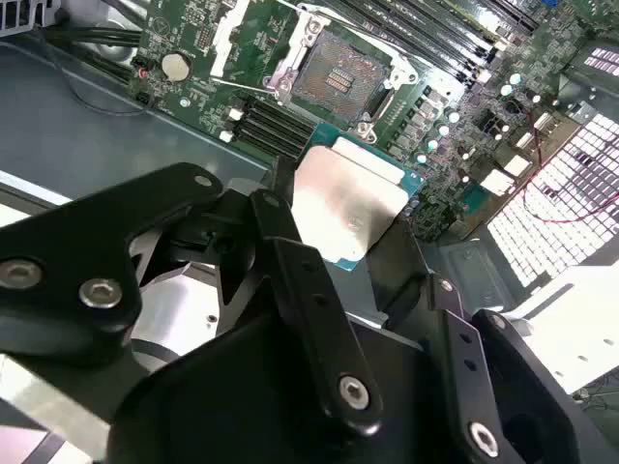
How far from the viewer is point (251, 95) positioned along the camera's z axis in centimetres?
30.0

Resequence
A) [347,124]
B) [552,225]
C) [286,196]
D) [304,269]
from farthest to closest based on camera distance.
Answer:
1. [347,124]
2. [552,225]
3. [286,196]
4. [304,269]

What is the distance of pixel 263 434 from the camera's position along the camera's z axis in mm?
59

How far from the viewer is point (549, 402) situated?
87mm

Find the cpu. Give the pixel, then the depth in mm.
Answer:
[354,198], 146 mm

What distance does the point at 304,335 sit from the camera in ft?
0.229

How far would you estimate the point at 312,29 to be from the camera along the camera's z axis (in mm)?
267

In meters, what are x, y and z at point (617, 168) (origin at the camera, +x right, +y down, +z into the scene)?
(0.195, -0.038, 0.238)

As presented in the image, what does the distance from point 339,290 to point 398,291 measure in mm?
132

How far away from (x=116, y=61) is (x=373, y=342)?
0.320 meters

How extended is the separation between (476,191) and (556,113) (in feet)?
0.275

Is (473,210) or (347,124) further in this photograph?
(473,210)

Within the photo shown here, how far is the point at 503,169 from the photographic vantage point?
0.989 ft

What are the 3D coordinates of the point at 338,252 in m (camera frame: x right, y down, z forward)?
(0.012, 0.009, 0.154)

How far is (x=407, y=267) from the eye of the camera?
0.130 m

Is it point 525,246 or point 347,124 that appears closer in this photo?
point 525,246

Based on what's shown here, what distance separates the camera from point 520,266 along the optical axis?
0.895ft

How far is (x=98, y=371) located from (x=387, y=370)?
5.4cm
